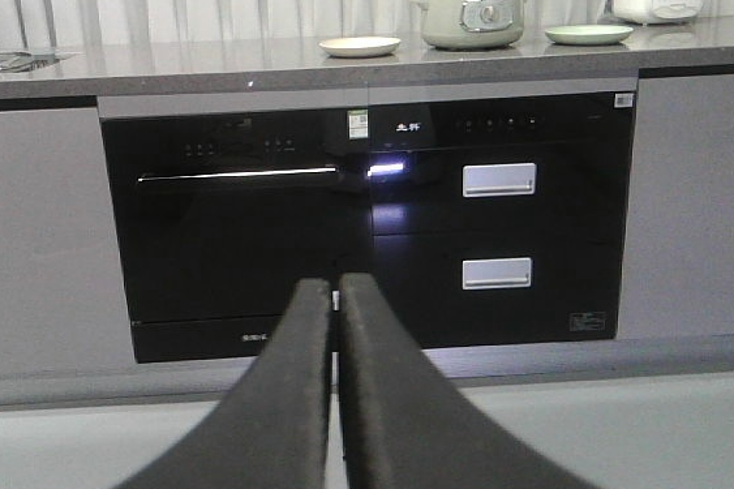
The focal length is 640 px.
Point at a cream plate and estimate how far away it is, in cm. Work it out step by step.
Location: (360, 44)
Opposite edges: (321, 47), (398, 47)
Apparent size = 398 - 321 = 77 px
True size ~ 17.9 cm
Depth = focal length * true size / apparent size = 640 * 17.9 / 77 = 148.8 cm
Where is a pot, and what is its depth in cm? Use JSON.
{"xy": [475, 18], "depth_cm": 145.0}
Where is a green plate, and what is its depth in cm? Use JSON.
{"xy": [588, 34], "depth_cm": 147.0}
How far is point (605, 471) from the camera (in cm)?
131.6
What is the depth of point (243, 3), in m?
1.957
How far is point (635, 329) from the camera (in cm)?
158.9
